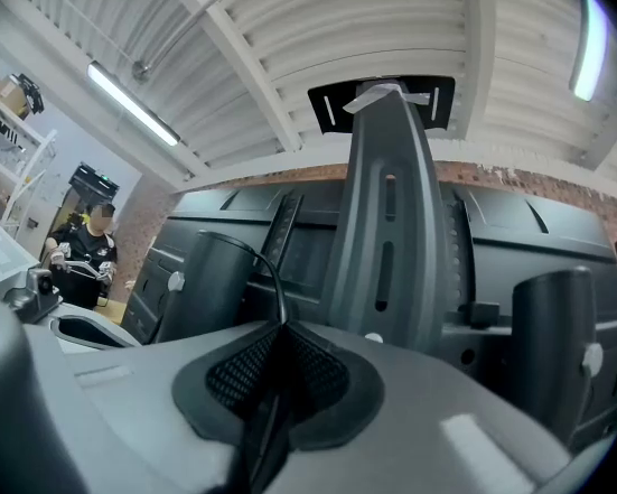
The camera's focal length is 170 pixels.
- the point at 157,128 distance to camera: 93.6 cm
- foreground pick, the point at 439,233 vs the point at 299,123: the point at 439,233
- more distant: the point at 412,218 or the point at 133,299: the point at 133,299
- estimated depth of the point at 218,318: 9.2 cm
